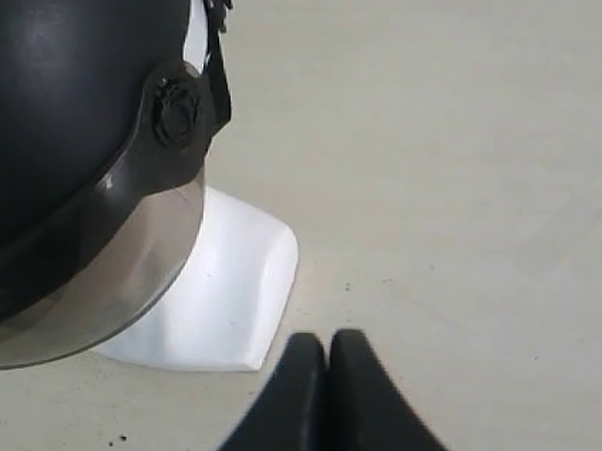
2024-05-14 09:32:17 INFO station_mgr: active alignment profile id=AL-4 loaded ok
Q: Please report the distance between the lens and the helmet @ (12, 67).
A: 27.7 cm
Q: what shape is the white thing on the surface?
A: it looks like a flat, four-sided piece with rounded corners, partly hidden from view.
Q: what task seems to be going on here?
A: maybe reaching for something on the surface, hard to tell
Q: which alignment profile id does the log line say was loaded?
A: AL-4
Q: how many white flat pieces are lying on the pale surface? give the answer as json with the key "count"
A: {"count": 1}
